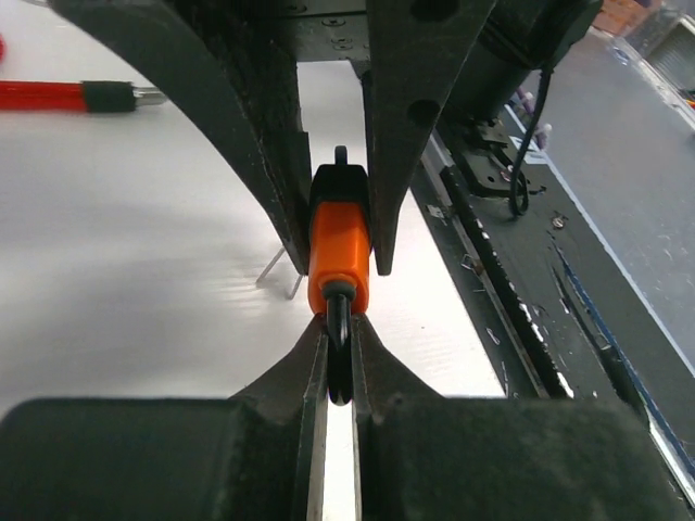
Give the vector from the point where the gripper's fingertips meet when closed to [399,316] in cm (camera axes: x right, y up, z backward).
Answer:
(3.0, -0.9, -8.1)

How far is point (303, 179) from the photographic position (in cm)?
15.1

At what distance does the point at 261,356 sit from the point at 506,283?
17.5 cm

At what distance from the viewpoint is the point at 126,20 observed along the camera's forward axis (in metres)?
0.079

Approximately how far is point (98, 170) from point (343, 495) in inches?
7.49

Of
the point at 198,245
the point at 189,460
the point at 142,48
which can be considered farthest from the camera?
the point at 198,245

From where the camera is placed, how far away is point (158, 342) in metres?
0.174

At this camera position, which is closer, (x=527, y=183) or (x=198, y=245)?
(x=198, y=245)

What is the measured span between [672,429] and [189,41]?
0.322 meters

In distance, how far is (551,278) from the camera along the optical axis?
0.299m

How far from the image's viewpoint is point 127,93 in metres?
0.230

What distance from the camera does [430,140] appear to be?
13.75 inches

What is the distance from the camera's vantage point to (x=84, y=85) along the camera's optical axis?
0.220 meters

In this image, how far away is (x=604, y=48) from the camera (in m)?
0.716

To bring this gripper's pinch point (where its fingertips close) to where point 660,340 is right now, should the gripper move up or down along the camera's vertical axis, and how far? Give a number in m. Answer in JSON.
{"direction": "down", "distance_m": 0.035}

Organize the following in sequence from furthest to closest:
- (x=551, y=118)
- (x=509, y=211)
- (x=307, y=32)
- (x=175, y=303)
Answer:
(x=551, y=118)
(x=509, y=211)
(x=175, y=303)
(x=307, y=32)

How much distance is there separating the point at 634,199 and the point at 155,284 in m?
0.457

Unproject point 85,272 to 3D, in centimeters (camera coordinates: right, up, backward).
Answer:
(-11.3, -0.3, -17.8)

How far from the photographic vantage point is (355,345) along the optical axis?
0.107m

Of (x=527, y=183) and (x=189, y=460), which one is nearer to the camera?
(x=189, y=460)

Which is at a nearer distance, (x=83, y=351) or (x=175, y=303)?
(x=83, y=351)

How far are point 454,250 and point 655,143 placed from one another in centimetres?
44.1

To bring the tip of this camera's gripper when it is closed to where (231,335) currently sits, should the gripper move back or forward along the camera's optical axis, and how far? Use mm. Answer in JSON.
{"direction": "forward", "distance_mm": 38}

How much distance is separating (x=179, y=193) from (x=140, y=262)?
0.153ft

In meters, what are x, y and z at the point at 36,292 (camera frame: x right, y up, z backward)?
(-0.125, -0.010, -0.167)

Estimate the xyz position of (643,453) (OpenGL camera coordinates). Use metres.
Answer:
(0.023, -0.014, -0.032)

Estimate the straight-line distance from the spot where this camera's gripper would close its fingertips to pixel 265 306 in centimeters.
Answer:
6.5
